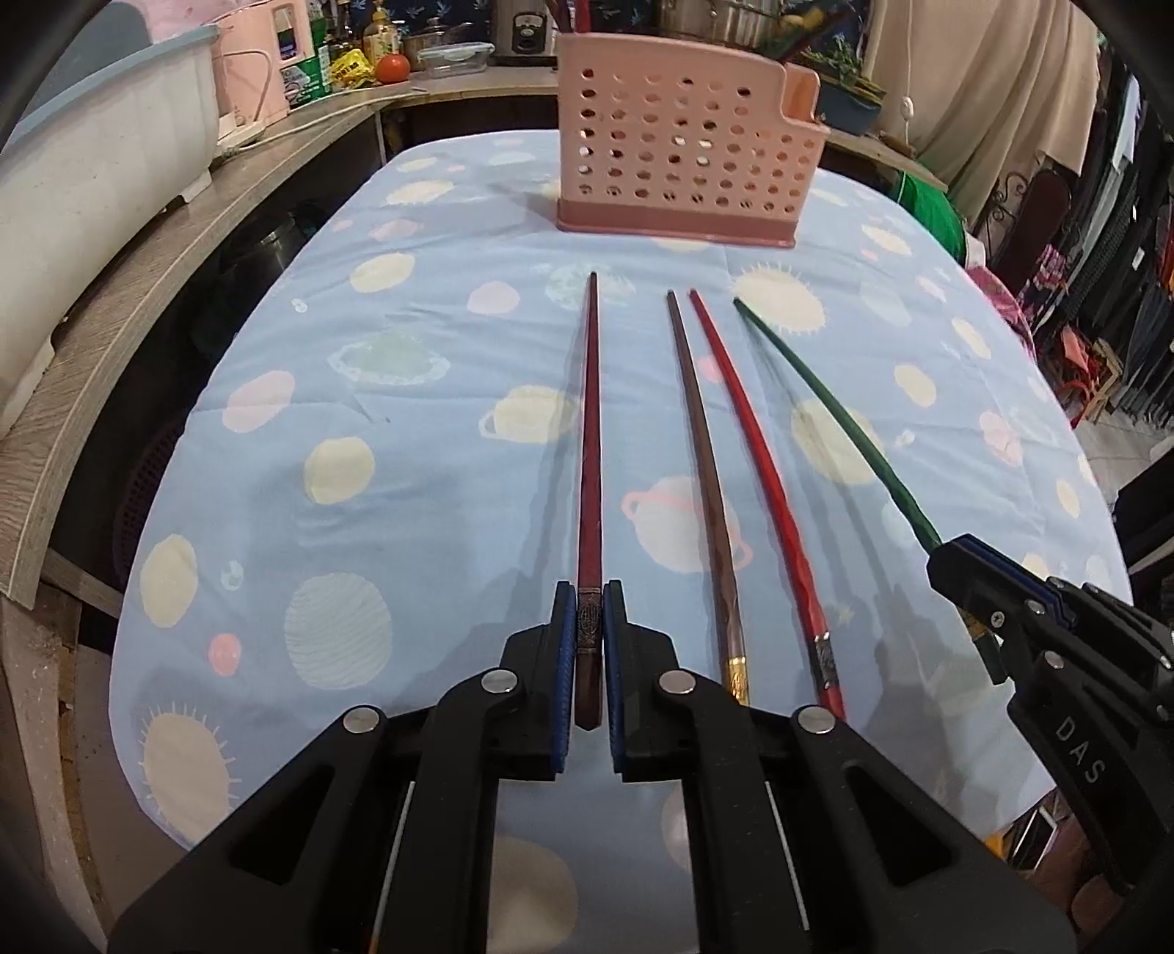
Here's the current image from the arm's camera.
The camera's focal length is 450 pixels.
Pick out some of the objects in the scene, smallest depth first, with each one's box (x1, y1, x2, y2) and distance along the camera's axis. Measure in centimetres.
brown chopstick: [667, 291, 748, 704]; 14.1 cm
bright red chopstick: [690, 289, 845, 719]; 14.7 cm
pink plastic basket: [558, 34, 827, 247]; 22.0 cm

